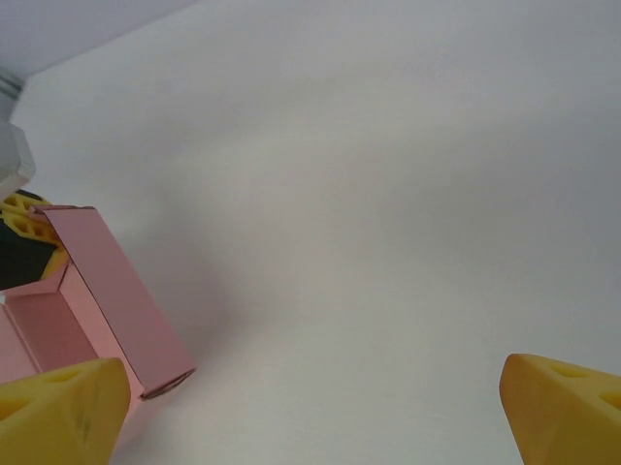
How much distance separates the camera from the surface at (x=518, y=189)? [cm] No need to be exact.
26
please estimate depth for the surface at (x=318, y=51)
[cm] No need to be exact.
39
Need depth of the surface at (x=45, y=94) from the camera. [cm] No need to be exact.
67
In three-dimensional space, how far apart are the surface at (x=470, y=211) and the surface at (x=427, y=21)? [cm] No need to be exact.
19
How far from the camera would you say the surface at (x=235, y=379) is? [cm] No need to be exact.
30
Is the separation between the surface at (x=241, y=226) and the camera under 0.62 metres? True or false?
true
